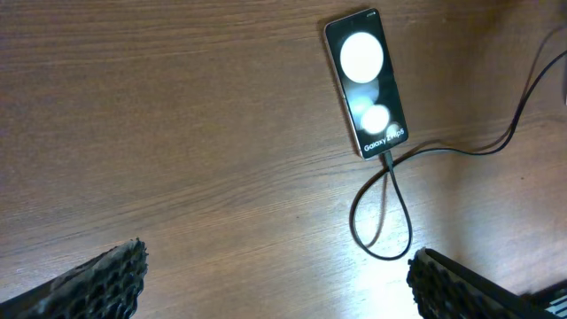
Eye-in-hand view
Estimate how much forward motion is left before the fingertips come level with the phone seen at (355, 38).
(a) 159 millimeters (b) 486 millimeters (c) 278 millimeters (d) 91 millimeters
Answer: (c) 278 millimeters
Give the lateral move that would center the gripper on the phone.
(a) 80 millimeters right (b) 80 millimeters left
Answer: (a) 80 millimeters right
